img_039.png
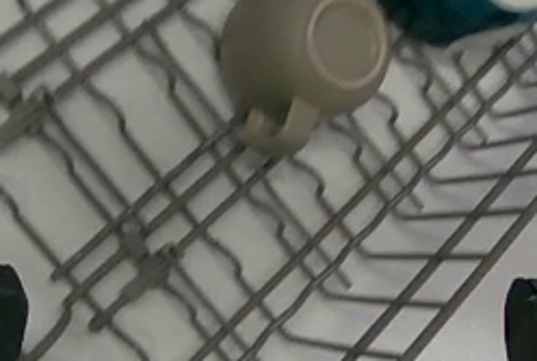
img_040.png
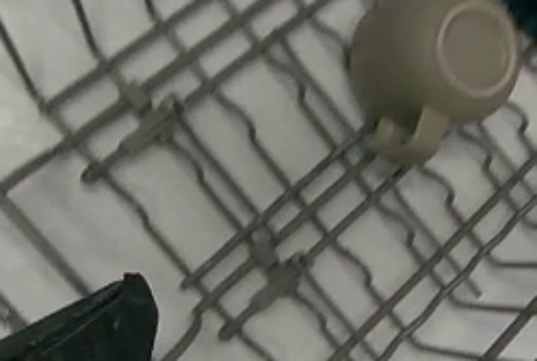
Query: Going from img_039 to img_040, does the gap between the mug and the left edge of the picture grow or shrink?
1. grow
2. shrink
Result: 1.
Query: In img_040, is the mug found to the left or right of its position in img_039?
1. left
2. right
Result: 2.
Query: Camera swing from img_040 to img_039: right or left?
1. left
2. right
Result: 2.
